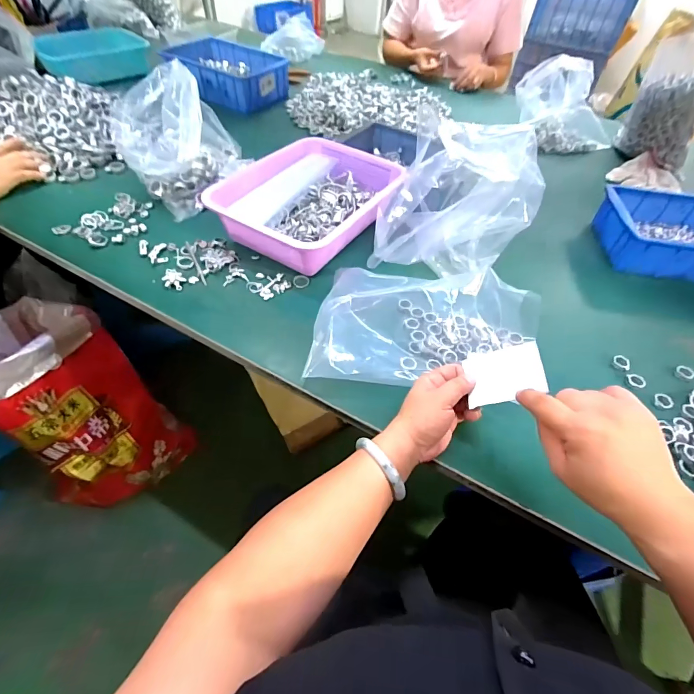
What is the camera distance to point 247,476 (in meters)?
1.11

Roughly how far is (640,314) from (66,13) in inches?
62.06

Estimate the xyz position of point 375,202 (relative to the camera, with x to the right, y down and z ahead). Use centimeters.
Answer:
(4.4, -22.4, 58.1)

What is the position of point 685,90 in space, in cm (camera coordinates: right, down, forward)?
(67.9, -51.4, 74.9)

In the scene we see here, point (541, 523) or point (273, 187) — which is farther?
point (273, 187)

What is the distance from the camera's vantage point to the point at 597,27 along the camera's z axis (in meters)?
2.00

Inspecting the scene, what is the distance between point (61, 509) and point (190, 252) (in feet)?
2.88

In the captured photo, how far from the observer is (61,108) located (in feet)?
2.41

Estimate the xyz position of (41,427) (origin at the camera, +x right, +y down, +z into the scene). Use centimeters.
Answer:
(-63.4, 16.6, 77.5)

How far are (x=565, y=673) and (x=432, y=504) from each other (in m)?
0.90

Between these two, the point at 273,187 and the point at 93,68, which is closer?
the point at 273,187

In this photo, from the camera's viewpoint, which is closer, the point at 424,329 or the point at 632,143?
the point at 424,329

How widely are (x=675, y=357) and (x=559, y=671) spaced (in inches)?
19.95

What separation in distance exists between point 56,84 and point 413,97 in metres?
0.83

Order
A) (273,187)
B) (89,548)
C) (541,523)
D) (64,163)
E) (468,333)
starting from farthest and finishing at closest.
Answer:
1. (89,548)
2. (64,163)
3. (273,187)
4. (468,333)
5. (541,523)

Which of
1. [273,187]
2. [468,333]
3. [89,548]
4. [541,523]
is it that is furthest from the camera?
[89,548]

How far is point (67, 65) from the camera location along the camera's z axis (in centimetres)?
94.4

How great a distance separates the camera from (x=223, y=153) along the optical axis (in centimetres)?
74.1

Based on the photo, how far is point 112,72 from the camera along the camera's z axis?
39.82 inches

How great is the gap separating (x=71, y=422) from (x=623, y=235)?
112.9 cm

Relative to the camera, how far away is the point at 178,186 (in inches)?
25.48

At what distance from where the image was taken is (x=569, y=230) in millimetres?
1019

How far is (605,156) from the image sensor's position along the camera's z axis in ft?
3.01
